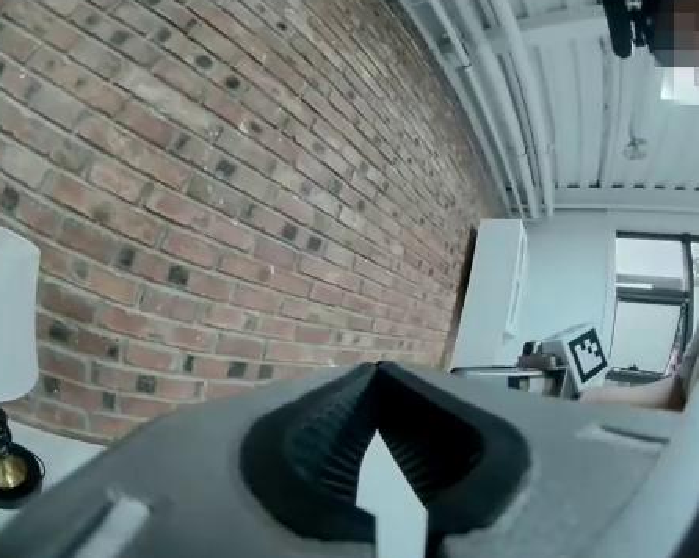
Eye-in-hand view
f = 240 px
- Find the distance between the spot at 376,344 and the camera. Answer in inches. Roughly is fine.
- About 34 inches.
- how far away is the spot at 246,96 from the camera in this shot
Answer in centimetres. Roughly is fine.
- About 43 centimetres.
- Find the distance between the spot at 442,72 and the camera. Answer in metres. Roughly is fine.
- About 0.94 metres.
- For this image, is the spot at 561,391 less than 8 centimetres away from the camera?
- No.
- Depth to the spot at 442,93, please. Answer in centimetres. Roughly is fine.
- About 96 centimetres.
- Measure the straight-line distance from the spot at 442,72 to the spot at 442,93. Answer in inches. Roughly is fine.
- About 6 inches.
